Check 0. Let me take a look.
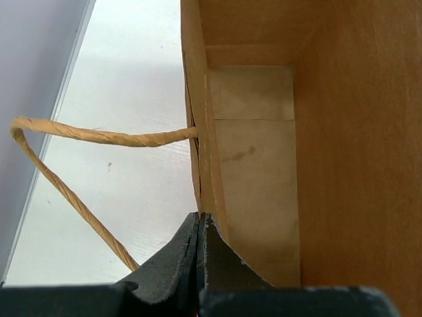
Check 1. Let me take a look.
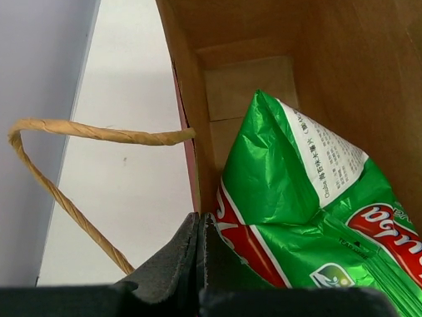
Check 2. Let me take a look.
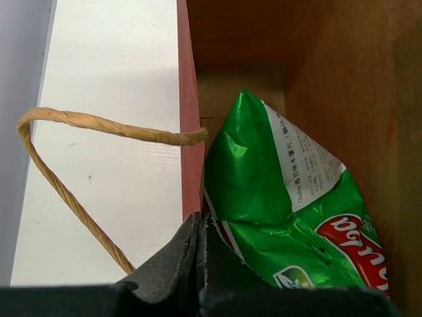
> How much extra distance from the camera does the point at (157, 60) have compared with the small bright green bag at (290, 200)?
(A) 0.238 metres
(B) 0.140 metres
(A) 0.238 metres
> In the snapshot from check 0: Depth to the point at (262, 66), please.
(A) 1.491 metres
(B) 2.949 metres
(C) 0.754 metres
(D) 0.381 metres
(D) 0.381 metres
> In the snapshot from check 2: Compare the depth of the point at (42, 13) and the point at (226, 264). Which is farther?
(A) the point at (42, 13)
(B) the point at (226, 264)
(A) the point at (42, 13)
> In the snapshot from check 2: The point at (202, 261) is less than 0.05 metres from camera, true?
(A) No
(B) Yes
(A) No
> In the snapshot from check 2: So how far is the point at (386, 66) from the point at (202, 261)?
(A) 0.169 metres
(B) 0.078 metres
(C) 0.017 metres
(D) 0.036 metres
(A) 0.169 metres
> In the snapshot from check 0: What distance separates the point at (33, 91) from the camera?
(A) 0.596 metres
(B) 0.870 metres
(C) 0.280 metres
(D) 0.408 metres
(D) 0.408 metres
